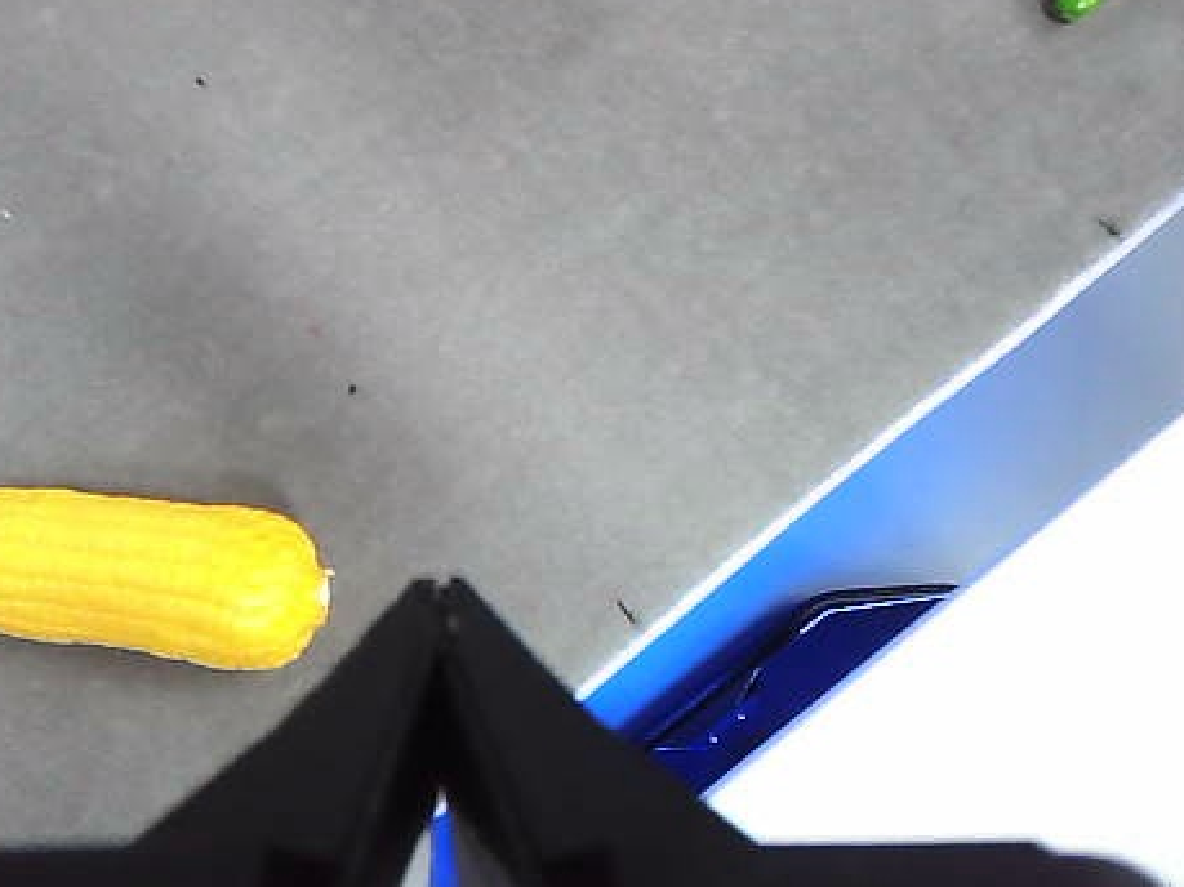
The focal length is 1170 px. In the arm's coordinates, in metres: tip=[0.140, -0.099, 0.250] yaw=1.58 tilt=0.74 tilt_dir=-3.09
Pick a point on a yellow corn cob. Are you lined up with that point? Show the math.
Yellow corn cob: pixel (104, 576)
Where the gripper would land if lowered straight down: (477, 787)
Gap right in the image ≈ -0.104 m
Gap up in the image ≈ 0.056 m
Image right, in the arm's axes = (cos(yaw), sin(yaw)) = (cos(1.58), sin(1.58)) = (-0.009, 1.000)
Image up, in the arm's axes = (-sin(yaw), cos(yaw)) = (-1.000, -0.009)
Move = gap right · image right + gap up · image up = -0.104 · (-0.009, 1.000) + 0.056 · (-1.000, -0.009) = (-0.055, -0.105) m
Goal = tip + move = (0.140, -0.099) + (-0.055, -0.105) = (0.085, -0.204) m
Length of the move = √((-0.055)² + (-0.105)²) = 0.119 m
Lined up (within 0.02 m)? 0.119 ≥ 0.02, so no
